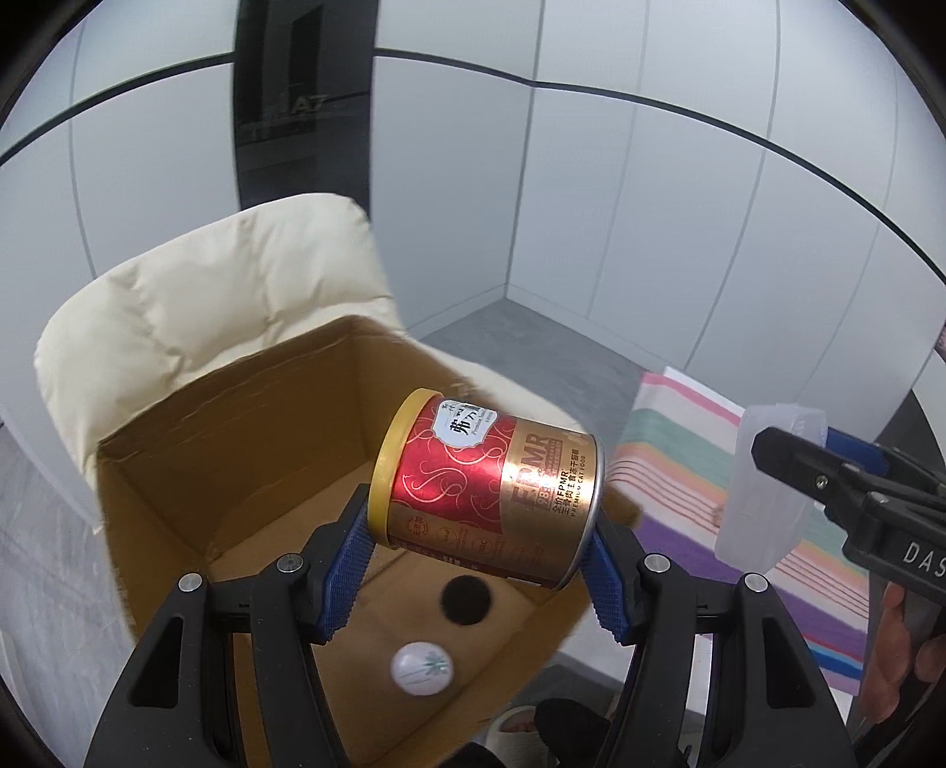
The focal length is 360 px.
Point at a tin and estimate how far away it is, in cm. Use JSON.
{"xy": [487, 494], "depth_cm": 9.3}
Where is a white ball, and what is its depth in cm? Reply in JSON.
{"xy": [421, 668], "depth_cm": 26.6}
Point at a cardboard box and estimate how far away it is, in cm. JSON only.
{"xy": [236, 473], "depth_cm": 31.1}
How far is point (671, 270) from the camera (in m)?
1.116
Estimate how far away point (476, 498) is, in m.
0.093
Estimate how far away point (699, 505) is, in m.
0.396
